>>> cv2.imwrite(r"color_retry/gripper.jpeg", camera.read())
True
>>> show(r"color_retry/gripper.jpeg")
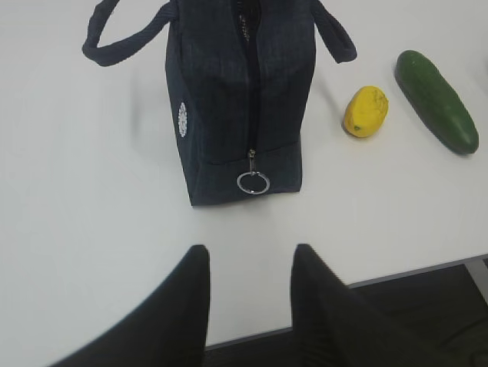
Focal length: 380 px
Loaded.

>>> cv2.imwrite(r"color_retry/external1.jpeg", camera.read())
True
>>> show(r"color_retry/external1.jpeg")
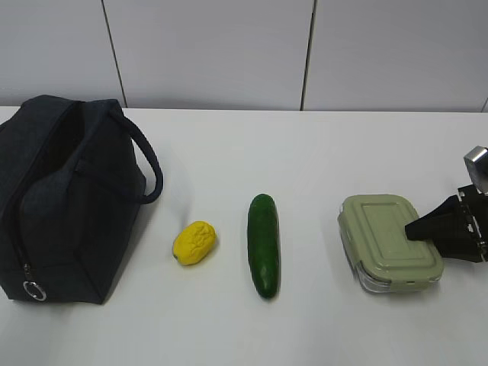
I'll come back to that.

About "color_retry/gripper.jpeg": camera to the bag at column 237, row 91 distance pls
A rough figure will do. Maybe 0.30 m.
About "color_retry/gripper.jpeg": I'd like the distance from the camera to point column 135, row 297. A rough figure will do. 0.38 m from the camera.
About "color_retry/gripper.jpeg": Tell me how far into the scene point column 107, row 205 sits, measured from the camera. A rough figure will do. It's roughly 0.44 m from the lens.
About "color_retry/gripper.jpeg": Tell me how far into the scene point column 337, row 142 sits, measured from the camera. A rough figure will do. 0.50 m from the camera.
